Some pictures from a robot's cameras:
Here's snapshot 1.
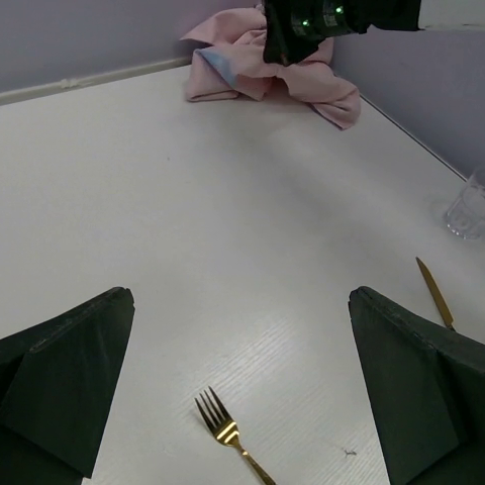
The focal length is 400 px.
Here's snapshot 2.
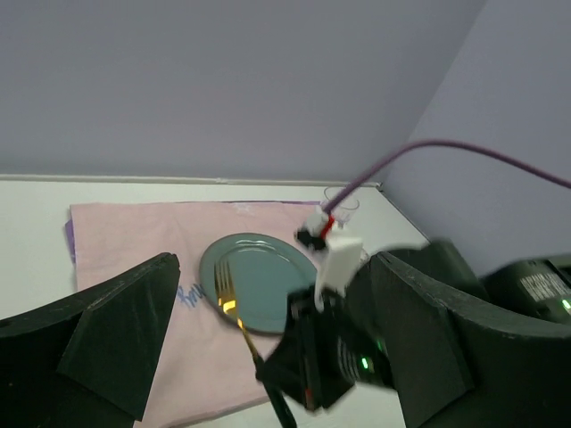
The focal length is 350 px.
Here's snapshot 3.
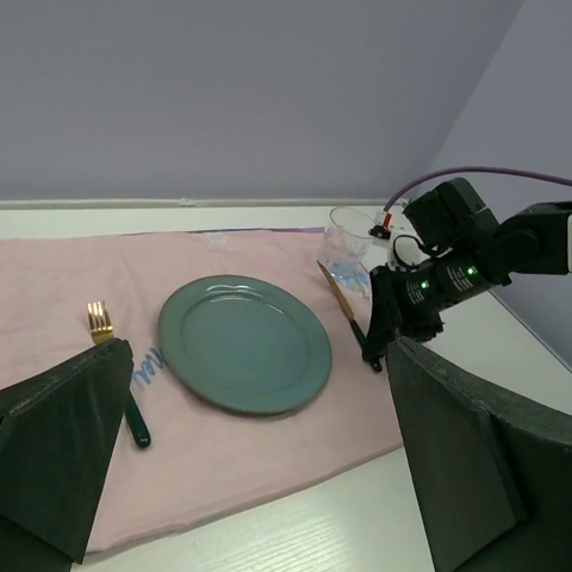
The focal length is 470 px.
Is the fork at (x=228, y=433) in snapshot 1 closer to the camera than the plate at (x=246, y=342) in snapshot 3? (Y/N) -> Y
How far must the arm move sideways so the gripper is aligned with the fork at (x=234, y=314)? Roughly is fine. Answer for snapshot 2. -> 75 mm to the left
